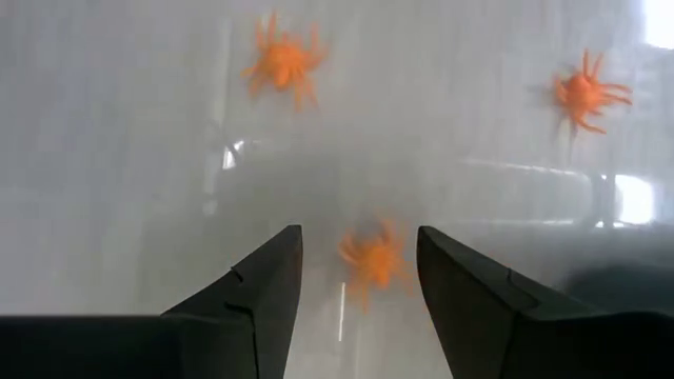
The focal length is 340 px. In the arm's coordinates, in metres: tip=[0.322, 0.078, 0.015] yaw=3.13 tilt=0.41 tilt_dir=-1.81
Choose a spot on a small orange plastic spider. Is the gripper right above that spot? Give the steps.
Small orange plastic spider: pixel (375, 261)
Where the gripper would land: (358, 239)
Offset right in the picture ≈ 0.007 m
Offset up in the picture ≈ -0.008 m
Picture right, in the arm's axes = (cos(yaw), sin(yaw)) = (cos(3.13), sin(3.13)) = (-1.000, 0.012)
Picture up, in the arm's axes = (-sin(yaw), cos(yaw)) = (-0.012, -1.000)
Move = offset right × picture right + offset up × picture up = 0.007 × (-1.000, 0.012) + (-0.008) × (-0.012, -1.000) = (-0.007, 0.008) m
Target = tip + move = (0.322, 0.078) + (-0.007, 0.008) = (0.315, 0.086) m
Length of the move = √((-0.007)² + 0.008²) = 0.011 m
Lined up (within 0.02 m)? 0.011 < 0.02, so yes
